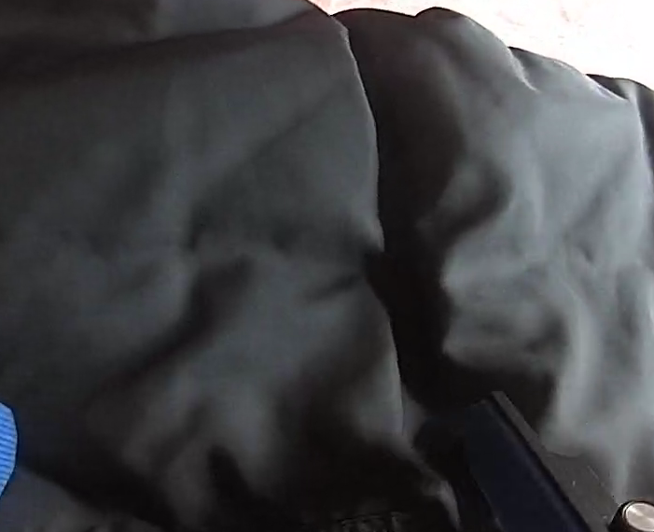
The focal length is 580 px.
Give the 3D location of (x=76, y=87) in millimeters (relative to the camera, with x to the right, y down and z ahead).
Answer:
(-62, -45, 128)

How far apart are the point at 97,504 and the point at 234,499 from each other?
0.031 meters

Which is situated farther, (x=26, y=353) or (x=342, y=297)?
(x=342, y=297)

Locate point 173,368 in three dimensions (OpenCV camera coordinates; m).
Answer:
(-0.033, 0.023, 0.121)

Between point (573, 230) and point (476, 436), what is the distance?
9.2 centimetres

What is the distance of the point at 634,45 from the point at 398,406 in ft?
0.986

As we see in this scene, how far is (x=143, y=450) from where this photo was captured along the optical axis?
11.3 centimetres

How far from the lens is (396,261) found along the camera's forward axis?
15.0 centimetres

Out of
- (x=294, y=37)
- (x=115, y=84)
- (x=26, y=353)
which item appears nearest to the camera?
(x=26, y=353)

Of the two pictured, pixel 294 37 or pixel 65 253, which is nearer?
pixel 65 253

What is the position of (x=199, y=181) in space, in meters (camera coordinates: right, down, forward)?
(-0.031, -0.020, 0.135)

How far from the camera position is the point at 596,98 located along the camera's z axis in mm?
207

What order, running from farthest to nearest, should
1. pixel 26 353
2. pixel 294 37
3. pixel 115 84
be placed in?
pixel 294 37 → pixel 115 84 → pixel 26 353

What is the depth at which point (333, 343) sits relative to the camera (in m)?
0.136

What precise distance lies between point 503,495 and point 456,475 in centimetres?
3.2

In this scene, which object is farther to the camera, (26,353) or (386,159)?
(386,159)

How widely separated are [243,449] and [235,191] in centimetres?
6.1

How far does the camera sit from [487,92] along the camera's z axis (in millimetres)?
169

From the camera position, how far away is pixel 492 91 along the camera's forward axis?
171 mm

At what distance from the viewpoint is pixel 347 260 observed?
0.482ft

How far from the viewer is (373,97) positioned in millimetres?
163

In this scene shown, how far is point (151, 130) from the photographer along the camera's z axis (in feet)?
0.429

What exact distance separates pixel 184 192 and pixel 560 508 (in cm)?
10.5
